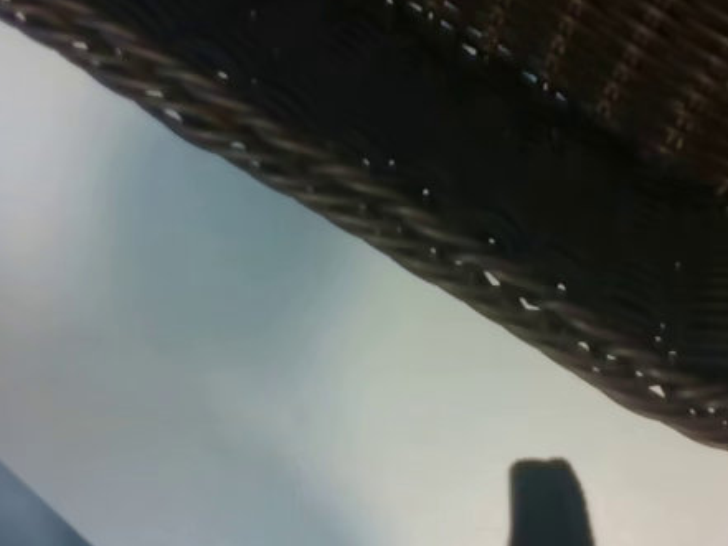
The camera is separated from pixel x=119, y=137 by 13 in.
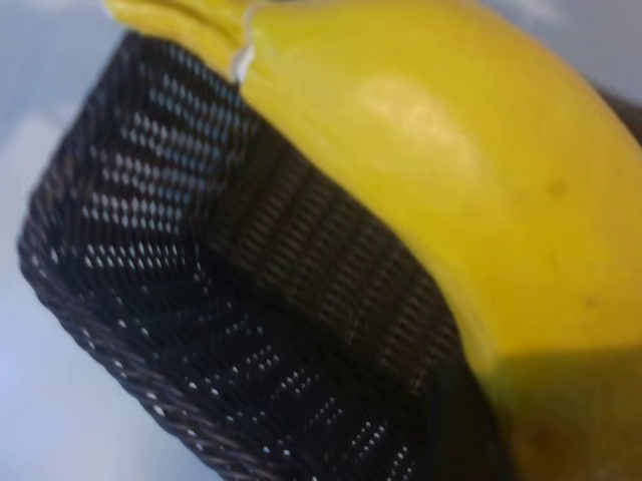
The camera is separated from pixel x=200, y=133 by 11 in.
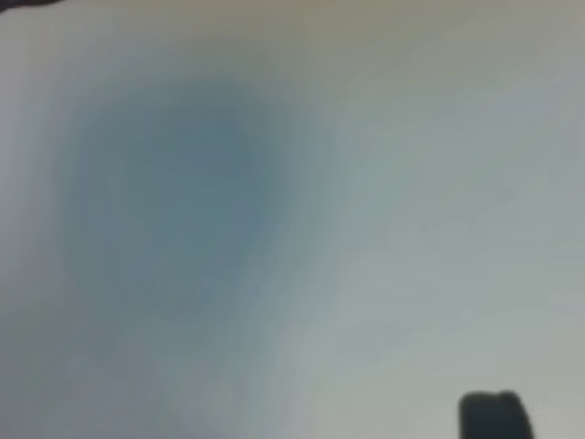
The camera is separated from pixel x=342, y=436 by 12 in.
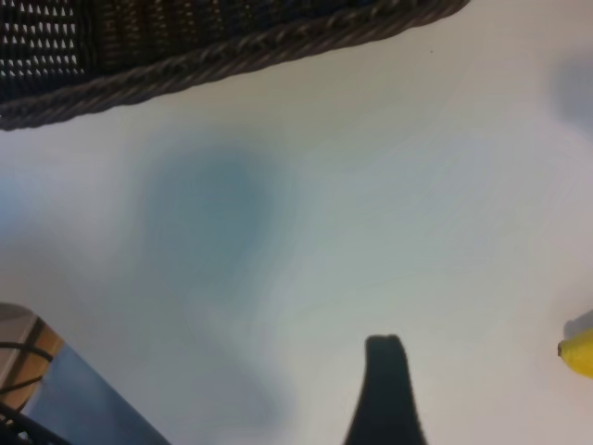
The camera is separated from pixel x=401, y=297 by 11 in.
